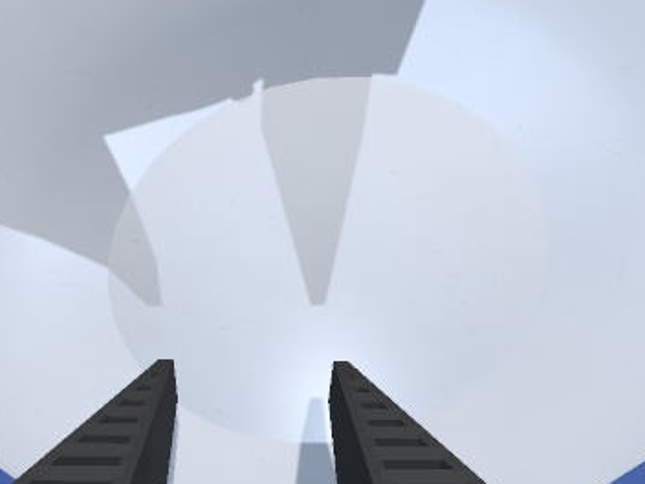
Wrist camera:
How distant is the plate at pixel <352, 202> from the gripper fingertips in centimetres?

5.0 cm

Would the hand remain short of the surface at <211, 347> following a 3.3 cm forward move along its axis? True or false?

false

does the gripper's pointing line pass within 3 cm of the surface at <211, 347>
True or false?

true

